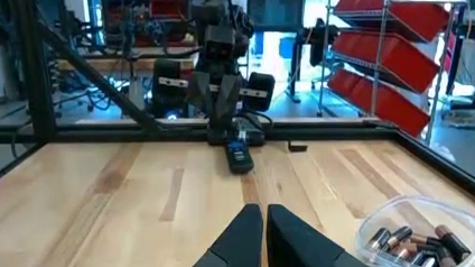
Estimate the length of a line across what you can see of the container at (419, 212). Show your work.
Physical span ≈ 13.0 cm
Opposite edges: (365, 220), (474, 262)
Span in pixels = sqrt((474 - 365)^2 + (262 - 220)^2) = 117 px
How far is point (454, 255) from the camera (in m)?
0.369
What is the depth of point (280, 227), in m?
0.089
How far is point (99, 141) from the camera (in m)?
0.770
